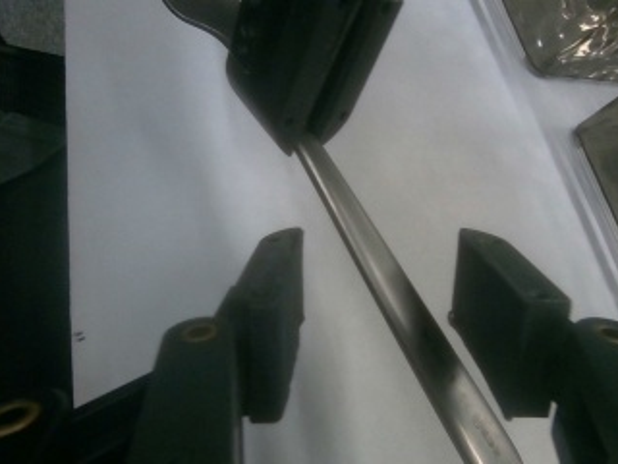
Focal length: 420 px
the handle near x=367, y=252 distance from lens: 0.096 metres
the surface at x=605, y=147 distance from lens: 0.216 metres
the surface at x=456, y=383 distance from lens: 0.067 metres
